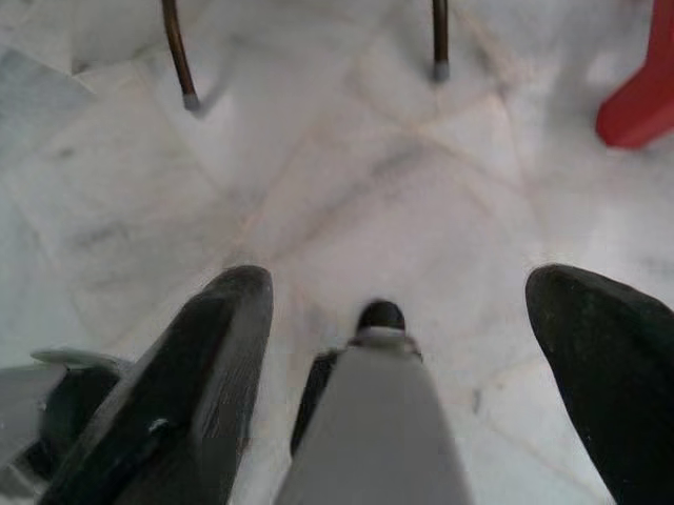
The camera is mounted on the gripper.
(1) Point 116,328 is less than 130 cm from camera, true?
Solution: Yes
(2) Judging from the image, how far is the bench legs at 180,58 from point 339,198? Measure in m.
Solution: 0.313 m
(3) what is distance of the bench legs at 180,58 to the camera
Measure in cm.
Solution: 62.7 cm
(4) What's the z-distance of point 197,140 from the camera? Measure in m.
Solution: 0.679 m
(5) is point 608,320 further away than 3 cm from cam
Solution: Yes
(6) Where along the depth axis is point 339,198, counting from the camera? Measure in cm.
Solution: 63.8 cm
